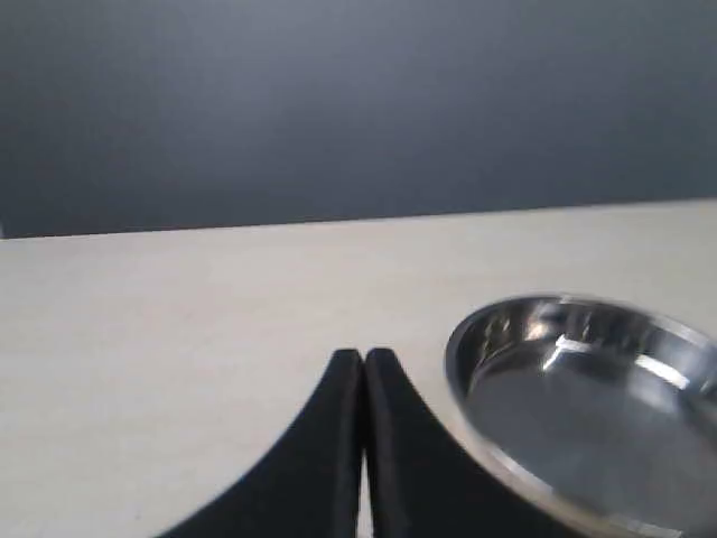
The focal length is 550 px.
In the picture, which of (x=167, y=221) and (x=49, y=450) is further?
(x=167, y=221)

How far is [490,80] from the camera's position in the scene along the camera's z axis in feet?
3.08

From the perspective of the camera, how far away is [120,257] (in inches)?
24.98

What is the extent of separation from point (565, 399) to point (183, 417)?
291mm

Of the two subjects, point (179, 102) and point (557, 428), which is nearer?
point (557, 428)

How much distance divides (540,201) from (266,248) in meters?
0.61

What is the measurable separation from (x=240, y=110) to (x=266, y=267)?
374 mm

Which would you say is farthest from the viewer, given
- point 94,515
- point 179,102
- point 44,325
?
point 179,102

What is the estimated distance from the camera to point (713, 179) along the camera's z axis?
3.630 ft

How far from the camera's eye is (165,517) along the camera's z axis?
33.0 centimetres

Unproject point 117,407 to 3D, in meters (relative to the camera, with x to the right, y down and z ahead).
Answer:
(-0.178, 0.121, 0.413)

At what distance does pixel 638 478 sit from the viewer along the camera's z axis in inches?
14.43

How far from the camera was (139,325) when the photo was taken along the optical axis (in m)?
0.51

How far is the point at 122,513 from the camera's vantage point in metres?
0.33

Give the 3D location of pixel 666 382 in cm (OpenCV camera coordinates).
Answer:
(24.9, 11.2, 44.9)

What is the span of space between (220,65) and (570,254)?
1.916 feet

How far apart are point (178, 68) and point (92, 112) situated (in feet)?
0.49

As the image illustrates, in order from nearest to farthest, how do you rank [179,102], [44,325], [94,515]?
[94,515]
[44,325]
[179,102]

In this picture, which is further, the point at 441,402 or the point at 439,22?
the point at 439,22

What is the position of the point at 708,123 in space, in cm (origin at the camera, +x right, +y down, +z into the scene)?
(66.1, -22.5, 104.6)

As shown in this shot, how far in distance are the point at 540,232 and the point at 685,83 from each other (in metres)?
0.52

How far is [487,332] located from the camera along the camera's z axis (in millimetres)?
477

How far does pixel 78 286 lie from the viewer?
0.57 meters
